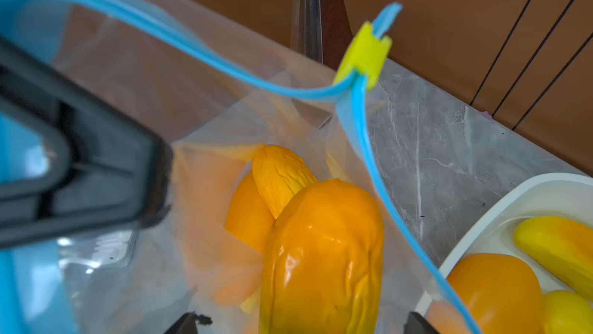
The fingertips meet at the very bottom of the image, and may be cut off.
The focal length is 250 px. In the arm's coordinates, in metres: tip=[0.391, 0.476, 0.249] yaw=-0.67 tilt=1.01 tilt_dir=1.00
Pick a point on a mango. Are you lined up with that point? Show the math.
Mango: pixel (556, 239)
Spot straight below the gripper: (303, 326)
Error right in the picture ≈ 0.243 m
Error up in the picture ≈ 0.085 m
Picture right, in the arm's axes = (cos(yaw), sin(yaw)) = (cos(-0.67), sin(-0.67)) = (0.784, -0.621)
Picture up, in the arm's axes = (-sin(yaw), cos(yaw)) = (0.621, 0.784)
Move = error right × picture right + error up × picture up = 0.243 × (0.784, -0.621) + 0.085 × (0.621, 0.784) = (0.243, -0.084) m
New position = tip + move = (0.391, 0.476) + (0.243, -0.084) = (0.634, 0.392) m
Length of the move = √(0.243² + (-0.084)²) = 0.257 m
Lined up (within 0.02 m)? 0.257 ≥ 0.02, so no
